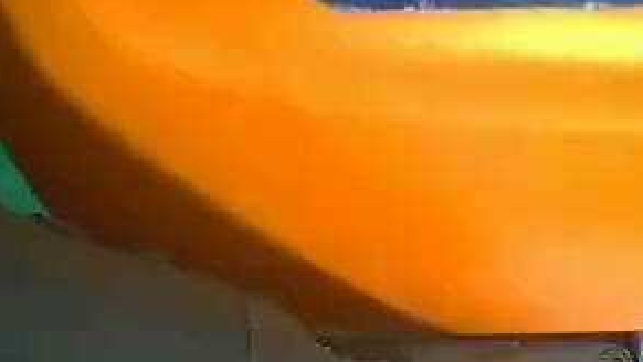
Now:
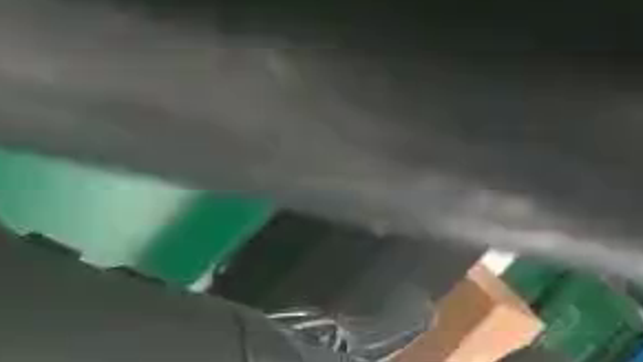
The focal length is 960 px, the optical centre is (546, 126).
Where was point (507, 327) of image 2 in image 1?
out of view
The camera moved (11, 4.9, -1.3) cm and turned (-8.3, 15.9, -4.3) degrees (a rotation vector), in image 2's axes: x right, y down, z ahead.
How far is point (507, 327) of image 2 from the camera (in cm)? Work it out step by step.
Same point in image 1: out of view, so can't triangulate
Estimated depth: about 119.9 cm
